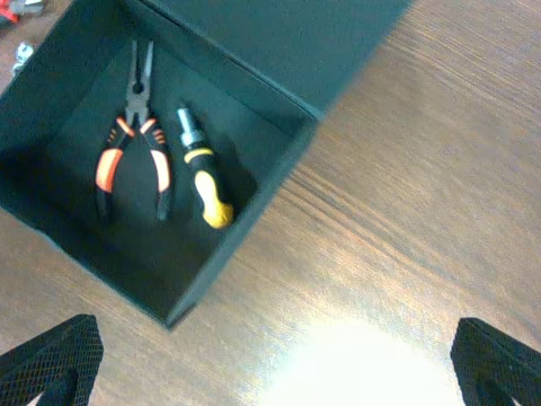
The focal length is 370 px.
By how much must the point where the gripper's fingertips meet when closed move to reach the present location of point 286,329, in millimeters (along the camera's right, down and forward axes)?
(14, 80, 235)

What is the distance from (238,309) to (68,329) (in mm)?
258

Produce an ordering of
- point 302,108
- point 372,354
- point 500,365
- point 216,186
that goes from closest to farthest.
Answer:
point 500,365 → point 302,108 → point 216,186 → point 372,354

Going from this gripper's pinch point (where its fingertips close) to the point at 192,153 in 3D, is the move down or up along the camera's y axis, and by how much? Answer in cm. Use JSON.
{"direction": "up", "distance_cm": 7.6}

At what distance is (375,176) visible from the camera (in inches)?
13.27

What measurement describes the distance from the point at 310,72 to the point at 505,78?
0.208m

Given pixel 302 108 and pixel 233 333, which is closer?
pixel 302 108

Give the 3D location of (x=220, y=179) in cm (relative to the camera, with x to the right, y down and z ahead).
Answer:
(-4.3, -2.0, 31.9)

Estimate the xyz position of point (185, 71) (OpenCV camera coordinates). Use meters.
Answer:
(-0.079, -0.122, 0.340)

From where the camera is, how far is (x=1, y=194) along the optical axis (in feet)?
0.897

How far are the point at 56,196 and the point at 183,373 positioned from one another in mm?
197

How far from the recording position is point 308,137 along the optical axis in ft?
0.878

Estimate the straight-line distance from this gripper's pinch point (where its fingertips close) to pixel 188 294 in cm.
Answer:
17.4

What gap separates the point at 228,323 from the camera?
331mm

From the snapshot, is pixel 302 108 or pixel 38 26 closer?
pixel 302 108

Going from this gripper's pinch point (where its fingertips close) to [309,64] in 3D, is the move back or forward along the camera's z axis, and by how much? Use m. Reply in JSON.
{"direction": "forward", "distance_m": 0.178}

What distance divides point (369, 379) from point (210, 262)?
19.2 centimetres

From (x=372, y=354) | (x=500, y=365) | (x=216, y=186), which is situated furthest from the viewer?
(x=372, y=354)

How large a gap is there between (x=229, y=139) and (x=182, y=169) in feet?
0.169

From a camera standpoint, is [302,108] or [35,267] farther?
[35,267]

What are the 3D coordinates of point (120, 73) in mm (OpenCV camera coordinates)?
(-140, -120, 341)

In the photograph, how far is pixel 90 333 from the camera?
9.2cm

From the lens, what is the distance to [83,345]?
8.9cm

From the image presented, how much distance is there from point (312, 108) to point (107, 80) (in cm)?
20.5

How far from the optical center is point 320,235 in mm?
334

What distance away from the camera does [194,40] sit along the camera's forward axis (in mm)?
272

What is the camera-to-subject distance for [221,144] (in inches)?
13.26
